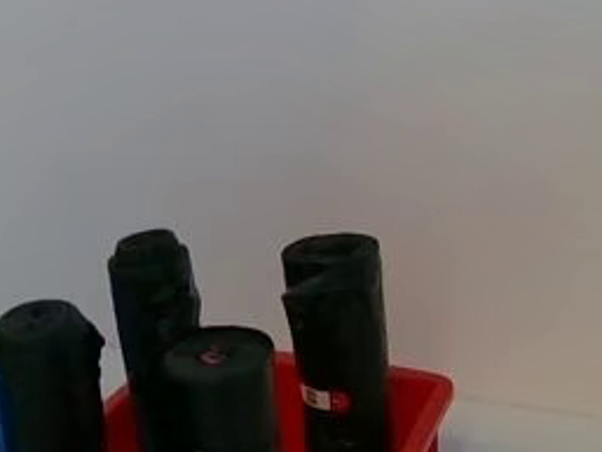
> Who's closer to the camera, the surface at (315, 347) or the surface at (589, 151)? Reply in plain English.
The nearer one is the surface at (315, 347).
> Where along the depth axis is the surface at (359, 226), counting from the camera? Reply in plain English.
The depth is 603 millimetres.
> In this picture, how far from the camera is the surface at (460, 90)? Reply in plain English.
Roughly 541 millimetres from the viewpoint.
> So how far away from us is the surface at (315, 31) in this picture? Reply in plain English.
About 567 millimetres.
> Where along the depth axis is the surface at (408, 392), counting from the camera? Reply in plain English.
Depth: 508 millimetres.
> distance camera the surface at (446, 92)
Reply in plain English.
545 millimetres from the camera.
